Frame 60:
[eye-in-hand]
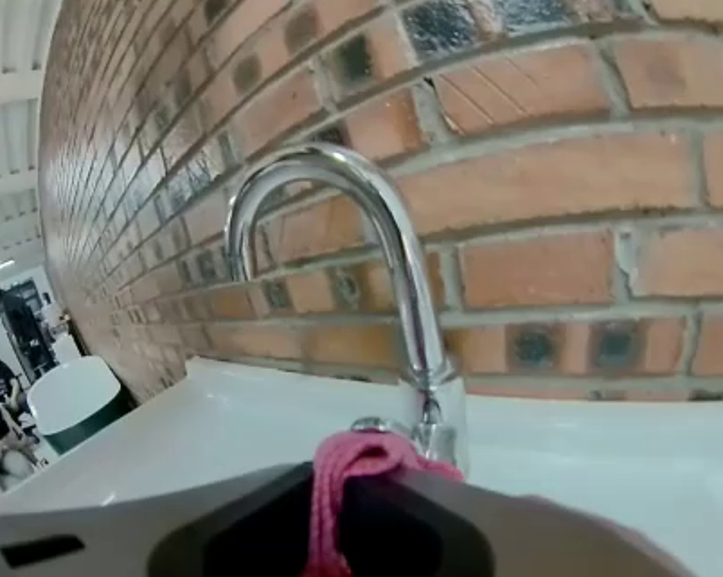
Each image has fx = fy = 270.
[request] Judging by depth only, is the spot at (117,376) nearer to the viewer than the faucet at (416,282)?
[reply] no
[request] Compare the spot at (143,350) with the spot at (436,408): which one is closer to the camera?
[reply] Of the spot at (143,350) and the spot at (436,408), the one in front from the camera's view is the spot at (436,408).
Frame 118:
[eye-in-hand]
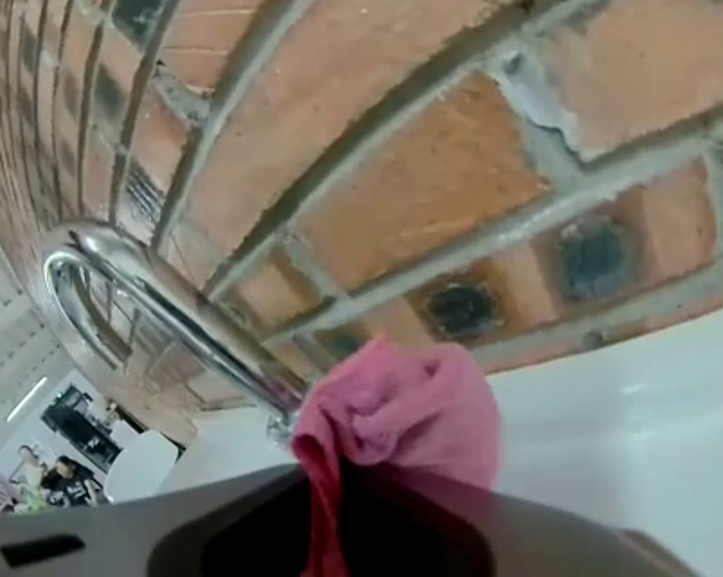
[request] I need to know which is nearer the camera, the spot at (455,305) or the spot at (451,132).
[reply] In the depth comparison of the spot at (455,305) and the spot at (451,132), the closer one is the spot at (451,132).
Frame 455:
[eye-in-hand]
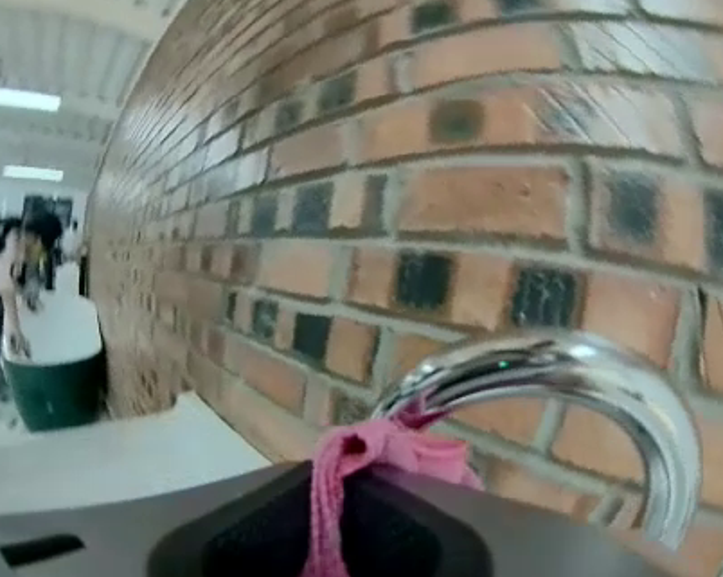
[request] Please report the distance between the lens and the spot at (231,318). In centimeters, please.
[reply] Looking through the camera, the spot at (231,318) is about 32.9 cm away.
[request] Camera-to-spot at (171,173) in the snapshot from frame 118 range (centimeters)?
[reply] The range from the camera to the spot at (171,173) in the snapshot from frame 118 is 14.7 cm.
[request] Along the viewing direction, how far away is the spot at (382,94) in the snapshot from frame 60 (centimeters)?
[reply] The spot at (382,94) in the snapshot from frame 60 appears at a camera distance of 19.3 cm.
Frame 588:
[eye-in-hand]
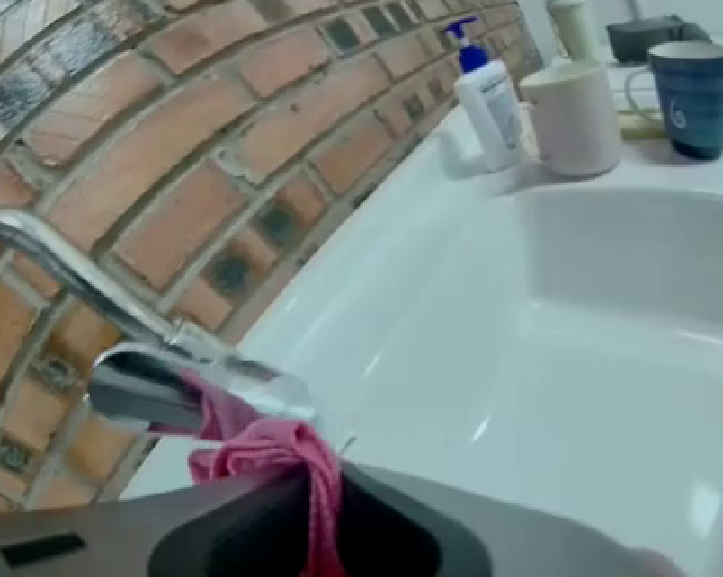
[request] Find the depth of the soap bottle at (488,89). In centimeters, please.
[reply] From the lens, the soap bottle at (488,89) is about 25.8 cm away.
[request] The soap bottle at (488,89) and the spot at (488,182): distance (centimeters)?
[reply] The soap bottle at (488,89) and the spot at (488,182) are 10.7 cm apart.
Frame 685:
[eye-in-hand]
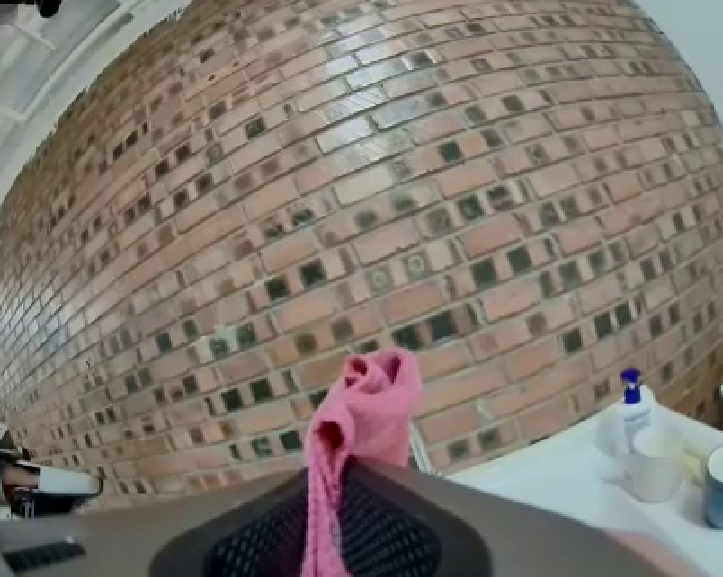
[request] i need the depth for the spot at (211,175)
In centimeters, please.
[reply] From the look of it, the spot at (211,175) is 56.1 cm from the camera.
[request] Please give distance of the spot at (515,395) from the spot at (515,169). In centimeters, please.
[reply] Straight-line distance, the spot at (515,395) to the spot at (515,169): 44.6 cm.
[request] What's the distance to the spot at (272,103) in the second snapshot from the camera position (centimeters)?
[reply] The picture puts the spot at (272,103) in the second snapshot at a depth of 10.7 cm.
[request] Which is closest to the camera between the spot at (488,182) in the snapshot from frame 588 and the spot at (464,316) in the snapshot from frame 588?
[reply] Between the spot at (488,182) in the snapshot from frame 588 and the spot at (464,316) in the snapshot from frame 588, the one more in the foreground is the spot at (464,316) in the snapshot from frame 588.
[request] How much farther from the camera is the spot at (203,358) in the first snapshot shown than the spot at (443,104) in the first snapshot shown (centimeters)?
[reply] Measured from the camera, the spot at (203,358) in the first snapshot shown sits behind the spot at (443,104) in the first snapshot shown by 29.8 cm.
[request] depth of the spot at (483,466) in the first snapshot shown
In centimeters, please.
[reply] From the lens, the spot at (483,466) in the first snapshot shown is about 20.0 cm away.
